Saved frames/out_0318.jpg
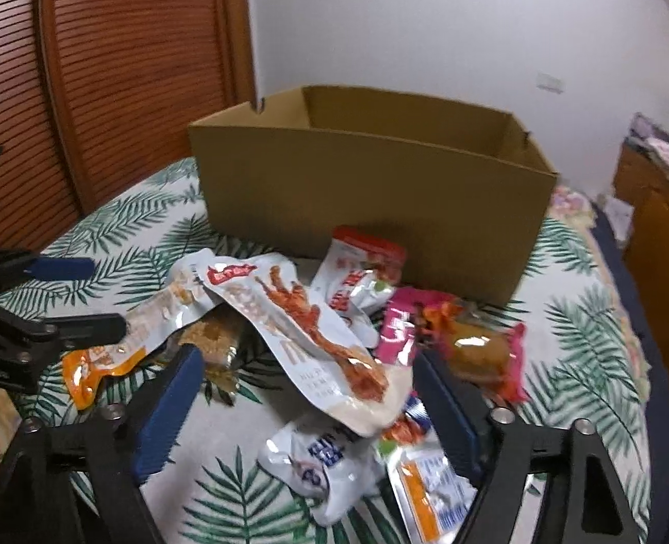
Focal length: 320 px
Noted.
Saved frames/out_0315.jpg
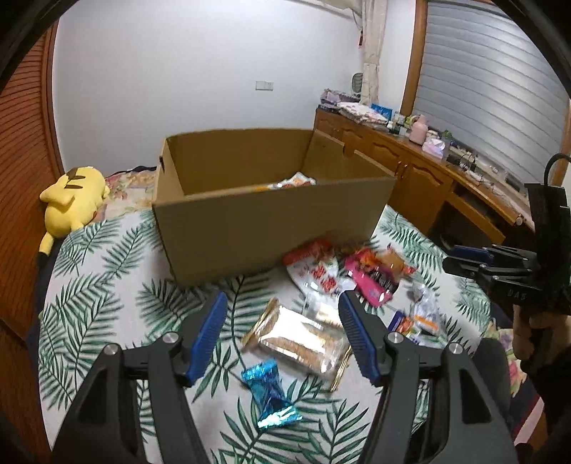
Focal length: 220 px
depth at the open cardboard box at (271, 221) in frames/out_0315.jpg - 22.7 centimetres
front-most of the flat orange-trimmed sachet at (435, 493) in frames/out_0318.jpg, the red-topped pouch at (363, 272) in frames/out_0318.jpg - the flat orange-trimmed sachet
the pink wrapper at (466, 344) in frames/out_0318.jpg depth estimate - 17.9 centimetres
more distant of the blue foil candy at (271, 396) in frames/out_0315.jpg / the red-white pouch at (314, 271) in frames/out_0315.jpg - the red-white pouch
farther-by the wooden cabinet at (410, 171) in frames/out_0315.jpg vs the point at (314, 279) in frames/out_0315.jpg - 99.8 centimetres
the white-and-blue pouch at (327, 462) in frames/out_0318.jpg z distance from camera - 14.2 centimetres
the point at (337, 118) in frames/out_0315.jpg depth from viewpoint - 178.0 centimetres
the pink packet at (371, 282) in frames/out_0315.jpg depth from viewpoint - 27.6 centimetres
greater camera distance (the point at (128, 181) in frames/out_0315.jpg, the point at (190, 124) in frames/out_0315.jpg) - the point at (190, 124) in frames/out_0315.jpg
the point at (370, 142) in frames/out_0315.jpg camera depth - 152.7 centimetres
